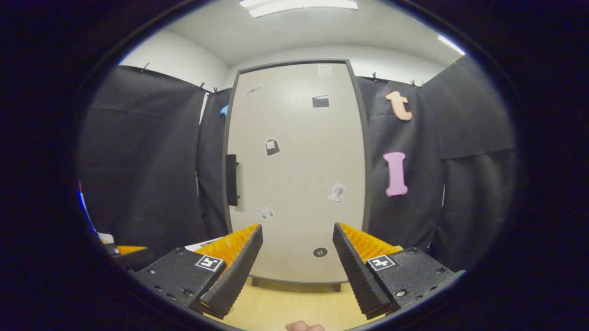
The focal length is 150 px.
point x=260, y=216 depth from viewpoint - 0.357 m
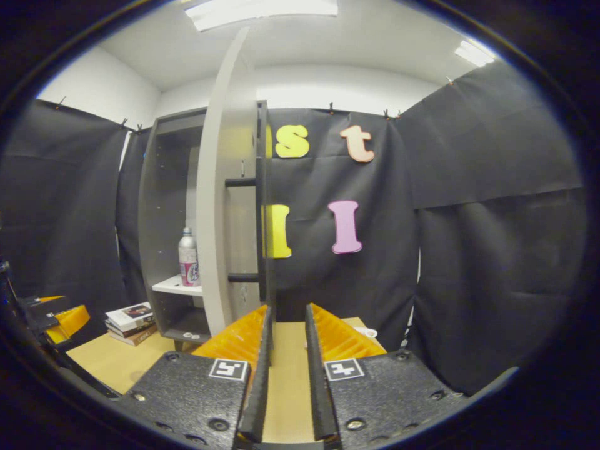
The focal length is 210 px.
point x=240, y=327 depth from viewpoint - 0.101 m
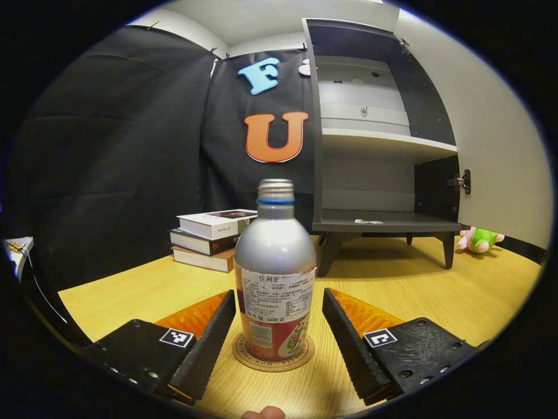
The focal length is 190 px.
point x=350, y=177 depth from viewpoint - 0.545 m
